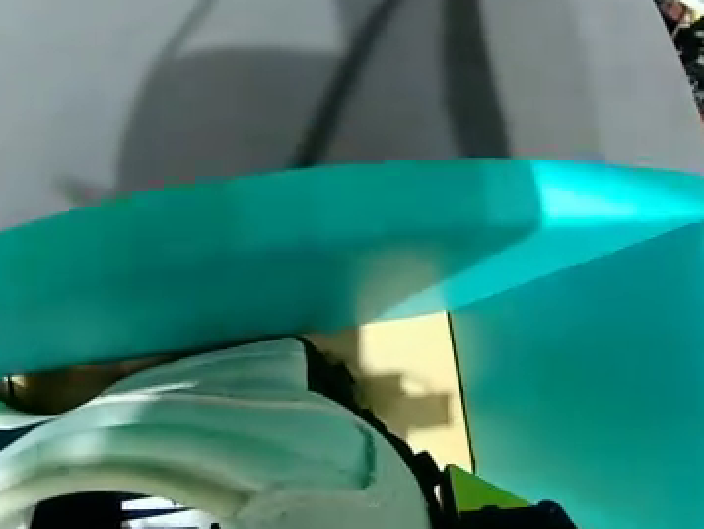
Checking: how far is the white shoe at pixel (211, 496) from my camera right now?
0.07 m.
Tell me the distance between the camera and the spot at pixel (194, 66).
0.19 m.
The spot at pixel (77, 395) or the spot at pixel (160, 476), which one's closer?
The spot at pixel (160, 476).
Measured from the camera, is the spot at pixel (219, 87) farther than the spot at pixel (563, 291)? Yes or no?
Yes.
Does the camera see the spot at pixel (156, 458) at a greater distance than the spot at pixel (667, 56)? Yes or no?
No.
